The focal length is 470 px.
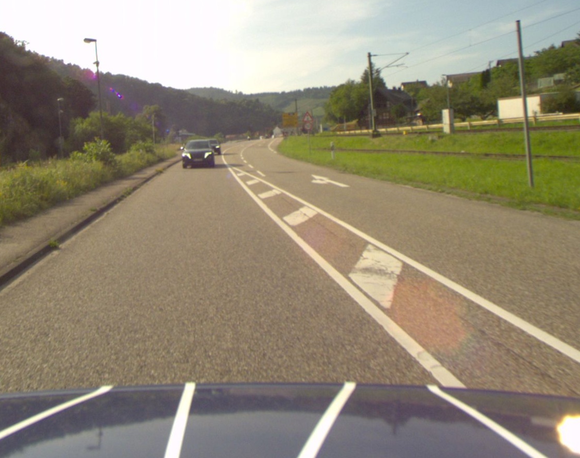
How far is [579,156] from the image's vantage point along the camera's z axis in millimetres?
20264

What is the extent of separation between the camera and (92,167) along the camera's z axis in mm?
16819

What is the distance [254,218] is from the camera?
10.5 meters

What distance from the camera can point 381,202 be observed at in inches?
495

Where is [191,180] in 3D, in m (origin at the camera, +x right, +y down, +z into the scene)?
(-4.32, -2.03, 19.76)

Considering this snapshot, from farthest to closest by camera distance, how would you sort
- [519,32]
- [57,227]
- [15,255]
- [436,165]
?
[436,165] → [519,32] → [57,227] → [15,255]

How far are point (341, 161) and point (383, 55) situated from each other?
21.6 metres

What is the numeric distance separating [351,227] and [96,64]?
888 inches

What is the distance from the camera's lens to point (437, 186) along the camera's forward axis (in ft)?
46.0

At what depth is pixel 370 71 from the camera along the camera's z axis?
43.3 meters

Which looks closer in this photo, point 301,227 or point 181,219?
point 301,227

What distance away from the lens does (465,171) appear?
1679cm

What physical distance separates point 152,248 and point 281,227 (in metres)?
2.77

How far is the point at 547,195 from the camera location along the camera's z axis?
10.4 m

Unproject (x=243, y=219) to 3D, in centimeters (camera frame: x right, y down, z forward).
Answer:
(-110, -21, 1034)

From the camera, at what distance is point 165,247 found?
758cm

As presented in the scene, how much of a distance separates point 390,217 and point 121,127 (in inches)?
2487

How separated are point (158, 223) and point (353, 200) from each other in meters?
5.53

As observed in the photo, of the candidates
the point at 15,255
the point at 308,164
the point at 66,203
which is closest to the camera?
the point at 15,255

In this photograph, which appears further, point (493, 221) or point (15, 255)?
point (493, 221)

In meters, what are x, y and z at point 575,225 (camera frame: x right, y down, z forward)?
(4.52, -0.17, 9.07)

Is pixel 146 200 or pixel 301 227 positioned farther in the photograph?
pixel 146 200

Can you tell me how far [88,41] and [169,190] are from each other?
15981mm
